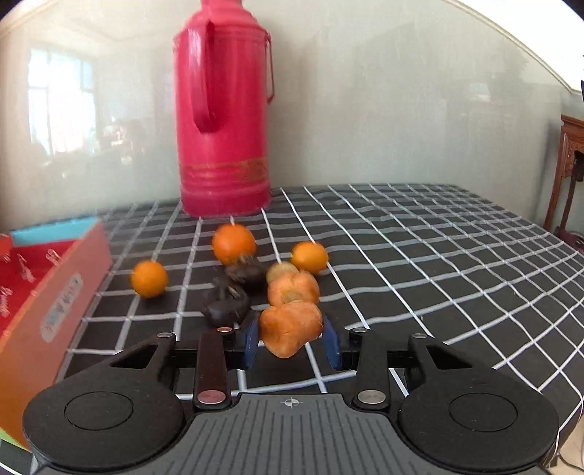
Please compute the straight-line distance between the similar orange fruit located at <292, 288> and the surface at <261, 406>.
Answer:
Somewhere around 0.130 metres.
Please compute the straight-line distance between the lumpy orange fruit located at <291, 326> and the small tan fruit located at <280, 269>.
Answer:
Somewhere around 0.095 metres.
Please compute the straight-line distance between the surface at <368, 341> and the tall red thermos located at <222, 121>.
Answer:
Somewhere around 0.328 metres.
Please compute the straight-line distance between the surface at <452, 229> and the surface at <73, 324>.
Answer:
Somewhere around 0.463 metres.
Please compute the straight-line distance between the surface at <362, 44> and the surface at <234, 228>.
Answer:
Somewhere around 0.483 metres.
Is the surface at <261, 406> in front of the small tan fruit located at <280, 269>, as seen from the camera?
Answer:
yes
